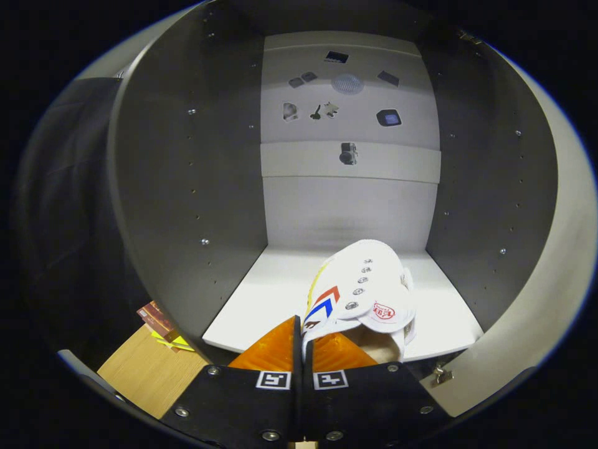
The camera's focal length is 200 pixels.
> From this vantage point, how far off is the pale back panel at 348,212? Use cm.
35.0cm.
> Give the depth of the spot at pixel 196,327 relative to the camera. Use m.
0.170m.
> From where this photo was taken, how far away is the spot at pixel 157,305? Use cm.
13.0cm.
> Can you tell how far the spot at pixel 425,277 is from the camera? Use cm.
25.9cm.
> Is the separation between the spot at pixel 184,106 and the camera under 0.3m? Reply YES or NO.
YES.
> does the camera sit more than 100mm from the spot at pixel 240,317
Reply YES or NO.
YES.
